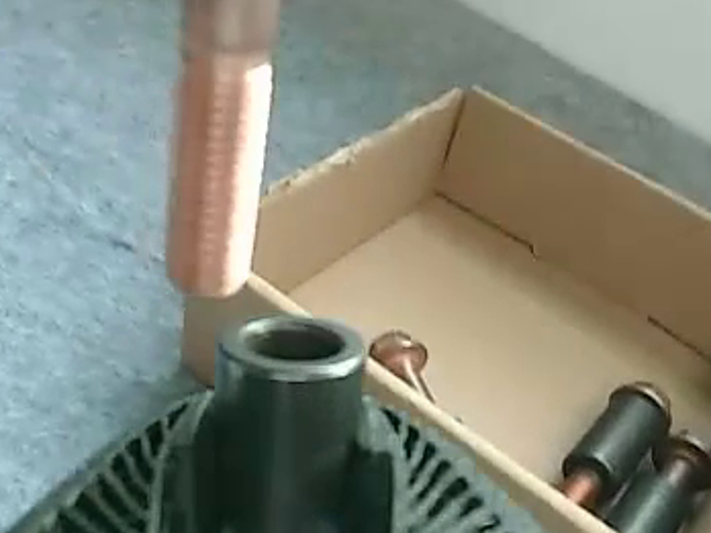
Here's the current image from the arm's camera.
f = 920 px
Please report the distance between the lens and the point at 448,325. 0.331 metres
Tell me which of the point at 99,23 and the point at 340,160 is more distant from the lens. The point at 99,23
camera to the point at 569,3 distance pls 0.505 metres
